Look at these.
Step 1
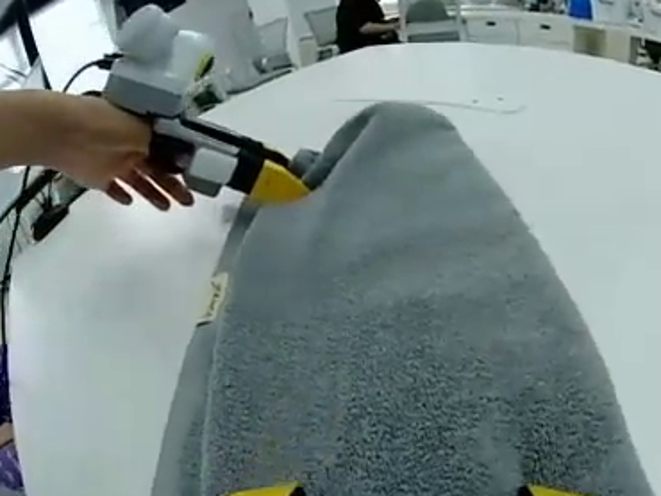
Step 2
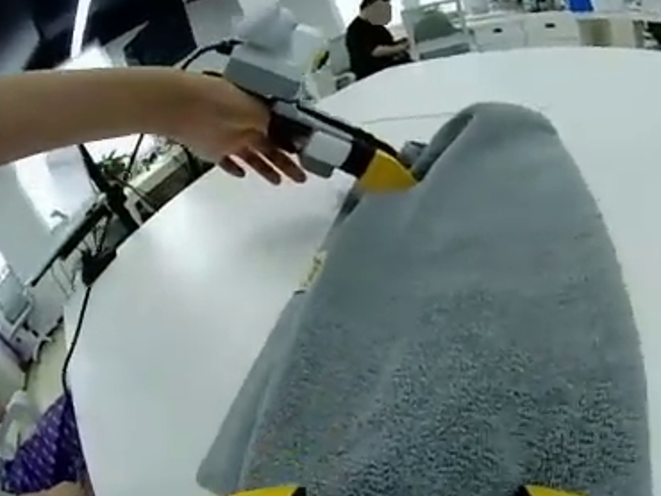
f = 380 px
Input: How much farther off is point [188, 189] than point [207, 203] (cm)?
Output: 21.2 cm.
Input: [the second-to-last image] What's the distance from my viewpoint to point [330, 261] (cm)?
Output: That's 19.0 cm.
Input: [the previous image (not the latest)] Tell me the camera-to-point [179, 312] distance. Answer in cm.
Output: About 23.5 cm.
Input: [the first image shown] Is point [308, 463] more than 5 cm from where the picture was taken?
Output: Yes
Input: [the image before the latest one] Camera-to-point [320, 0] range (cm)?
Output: I'd estimate 336.9 cm.
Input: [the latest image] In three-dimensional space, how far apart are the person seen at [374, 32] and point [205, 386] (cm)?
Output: Around 266.5 cm.
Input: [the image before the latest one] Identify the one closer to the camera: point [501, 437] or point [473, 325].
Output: Pretty sure it's point [501, 437].
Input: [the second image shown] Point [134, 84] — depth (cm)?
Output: About 23.6 cm.
